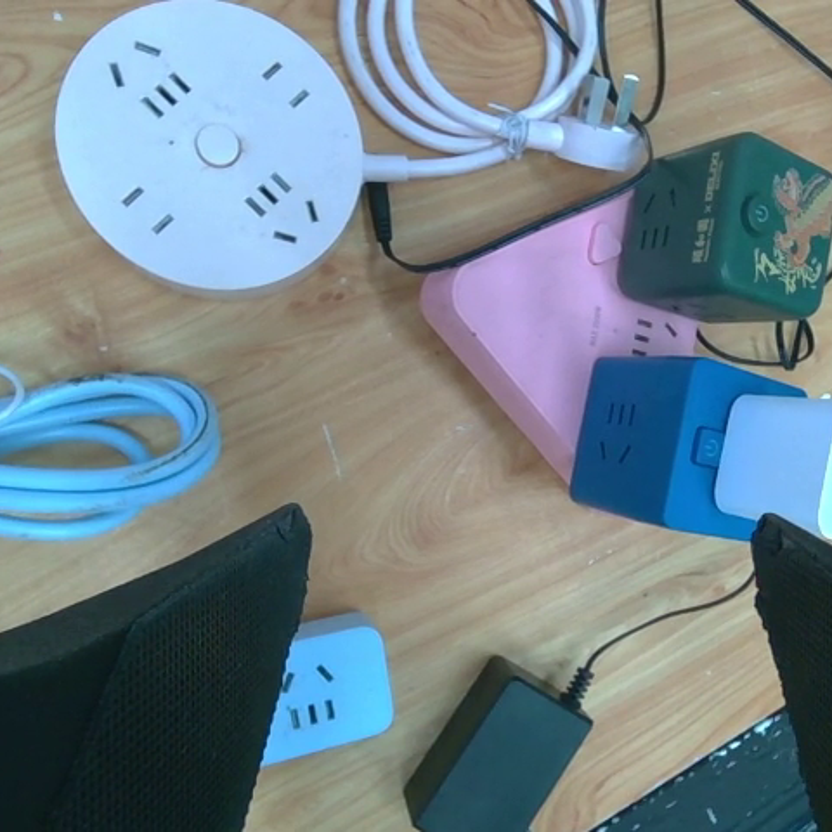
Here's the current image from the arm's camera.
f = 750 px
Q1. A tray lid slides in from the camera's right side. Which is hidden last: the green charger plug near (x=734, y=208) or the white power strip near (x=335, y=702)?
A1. the white power strip

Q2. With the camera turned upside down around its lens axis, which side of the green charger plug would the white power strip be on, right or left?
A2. right

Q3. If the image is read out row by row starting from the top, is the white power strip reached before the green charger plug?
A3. no

